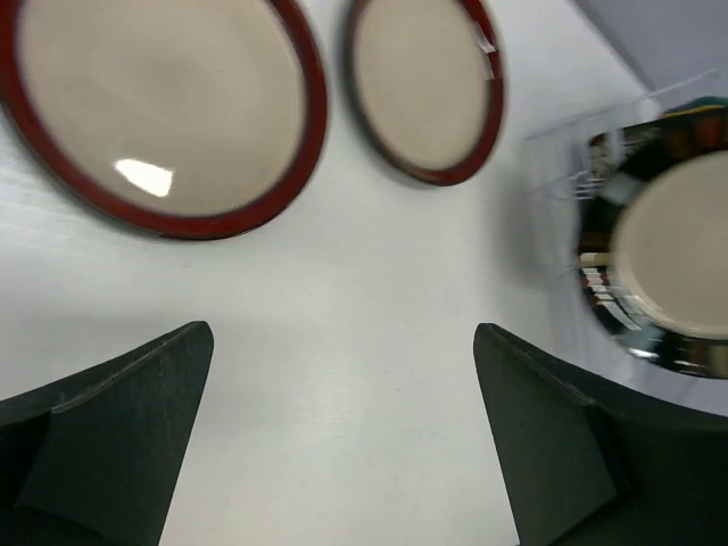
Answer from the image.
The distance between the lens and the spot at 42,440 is 70 mm.
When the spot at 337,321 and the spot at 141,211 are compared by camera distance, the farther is the spot at 337,321.
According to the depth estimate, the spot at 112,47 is 263 mm from the camera.
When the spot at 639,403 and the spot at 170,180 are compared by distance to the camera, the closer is the spot at 639,403.
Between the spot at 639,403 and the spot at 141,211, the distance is 273 mm.
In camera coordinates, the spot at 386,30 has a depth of 376 mm.
